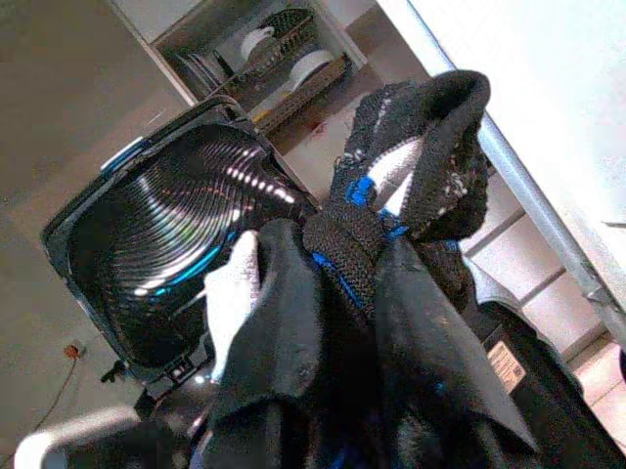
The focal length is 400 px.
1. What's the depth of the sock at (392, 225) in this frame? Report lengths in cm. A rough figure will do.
About 9 centimeters.
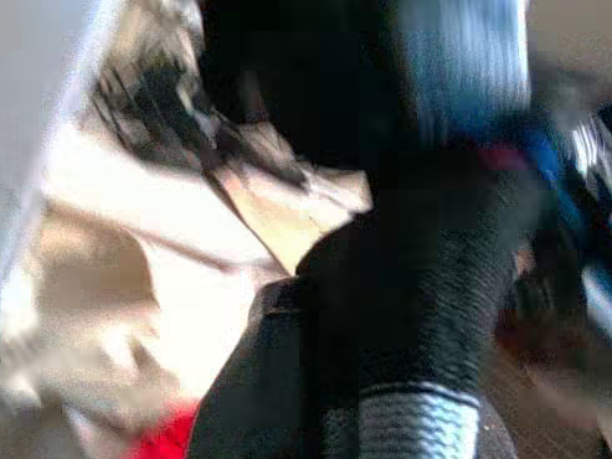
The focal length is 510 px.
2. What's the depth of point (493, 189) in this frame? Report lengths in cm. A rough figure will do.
About 7 centimeters.
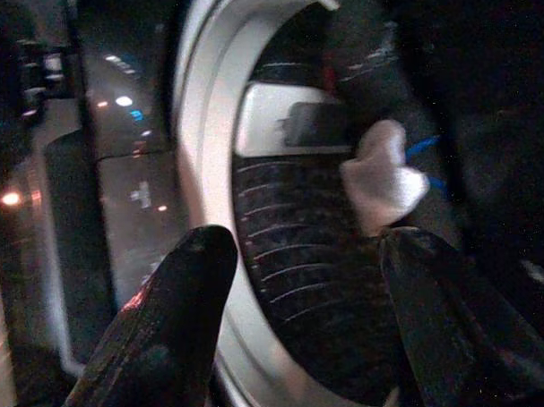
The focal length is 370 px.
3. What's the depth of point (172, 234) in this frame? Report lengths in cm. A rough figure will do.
About 40 centimeters.
